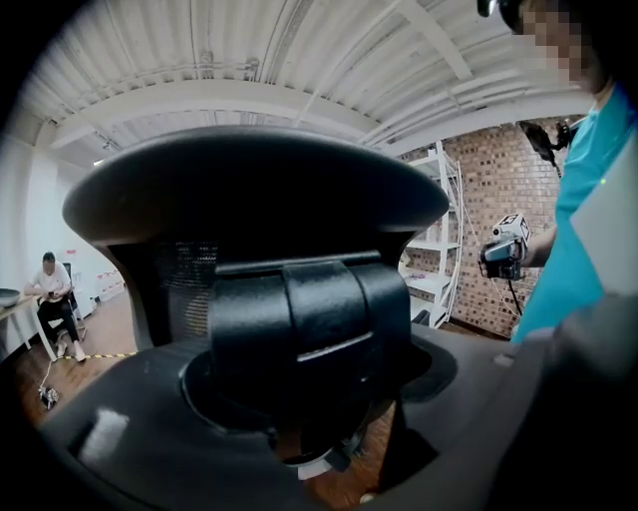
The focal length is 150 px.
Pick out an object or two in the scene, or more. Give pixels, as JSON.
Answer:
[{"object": "black headrest support", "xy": [298, 319]}]

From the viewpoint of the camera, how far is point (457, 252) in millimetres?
1616

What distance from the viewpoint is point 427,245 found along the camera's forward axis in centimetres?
151.0
